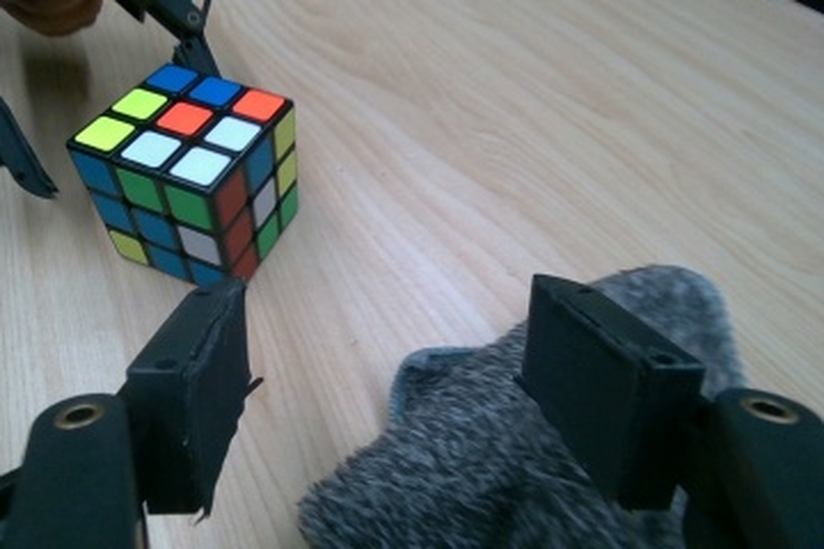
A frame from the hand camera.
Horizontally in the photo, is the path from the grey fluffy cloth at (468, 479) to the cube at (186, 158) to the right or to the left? left
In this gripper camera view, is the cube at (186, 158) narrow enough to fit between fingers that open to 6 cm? No
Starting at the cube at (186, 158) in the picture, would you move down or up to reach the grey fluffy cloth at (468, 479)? down
